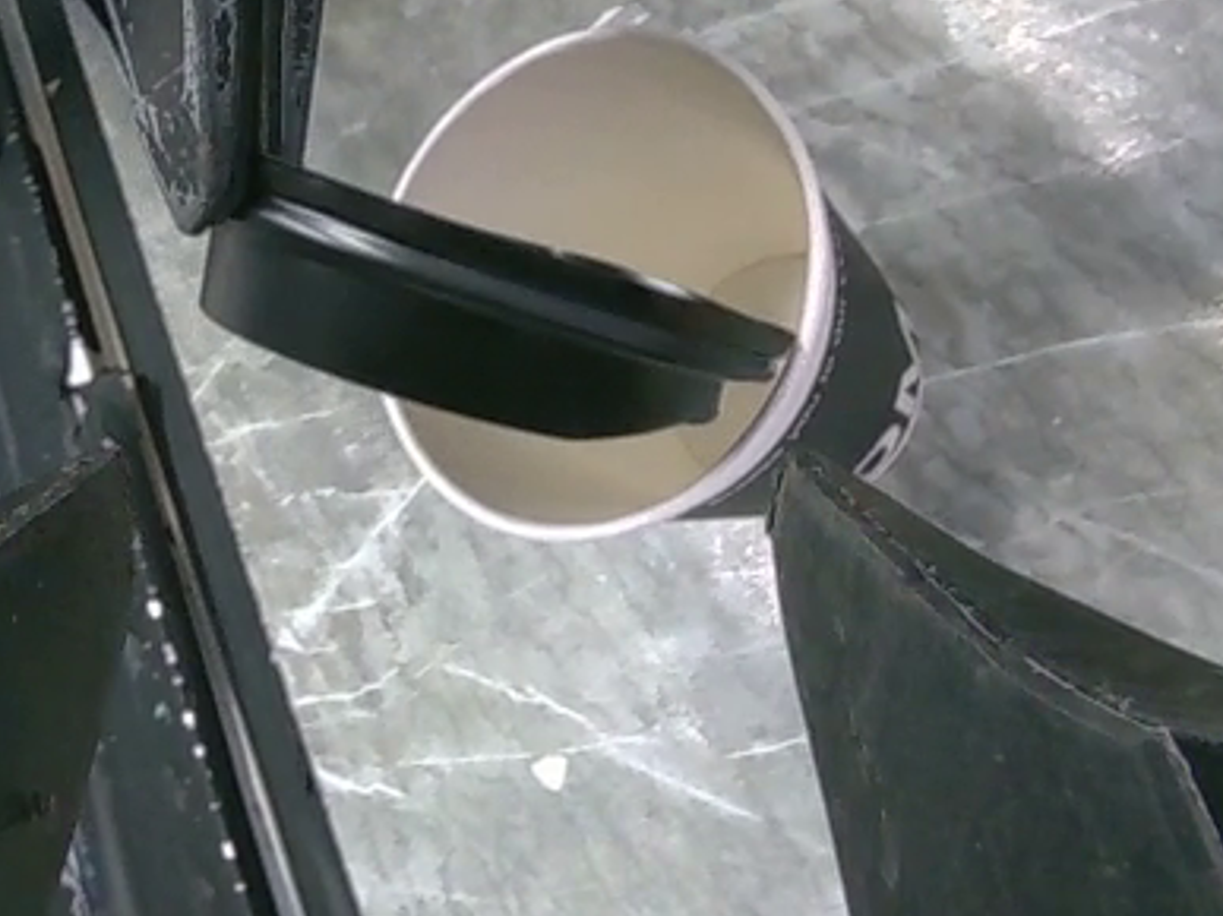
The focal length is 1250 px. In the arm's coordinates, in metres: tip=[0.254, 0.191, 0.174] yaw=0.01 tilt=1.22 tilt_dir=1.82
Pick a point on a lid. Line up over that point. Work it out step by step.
Lid: at (450, 317)
Going straight down, the gripper lands at: (663, 530)
Offset right in the image ≈ 0.005 m (measured parallel to the ground, though from here the point appears left of the landing spot)
Offset up in the image ≈ 0.018 m
Image right, in the arm's axes = (cos(yaw), sin(yaw)) = (cos(0.01), sin(0.01)) = (1.000, 0.010)
Image up, in the arm's axes = (-sin(yaw), cos(yaw)) = (-0.010, 1.000)
Move = offset right × image right + offset up × image up = 0.005 × (1.000, 0.010) + 0.018 × (-0.010, 1.000) = (0.005, 0.018) m
New position = tip + move = (0.254, 0.191) + (0.005, 0.018) = (0.259, 0.209) m
Distance to move = √(0.005² + 0.018²) = 0.019 m
Lined up to begin with (within 0.02 m)? 0.019 < 0.02, so yes
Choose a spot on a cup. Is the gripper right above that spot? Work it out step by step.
Cup: at (624, 146)
Going straight down, the gripper lands at: (663, 530)
Offset right in the image ≈ -0.016 m
Offset up in the image ≈ 0.077 m
Image right, in the arm's axes = (cos(yaw), sin(yaw)) = (cos(0.01), sin(0.01)) = (1.000, 0.010)
Image up, in the arm's axes = (-sin(yaw), cos(yaw)) = (-0.010, 1.000)
Move = offset right × image right + offset up × image up = -0.016 × (1.000, 0.010) + 0.077 × (-0.010, 1.000) = (-0.017, 0.077) m
New position = tip + move = (0.254, 0.191) + (-0.017, 0.077) = (0.237, 0.268) m
Distance to move = √((-0.017)² + 0.077²) = 0.079 m
Lined up (within 0.02 m)? 0.079 ≥ 0.02, so no
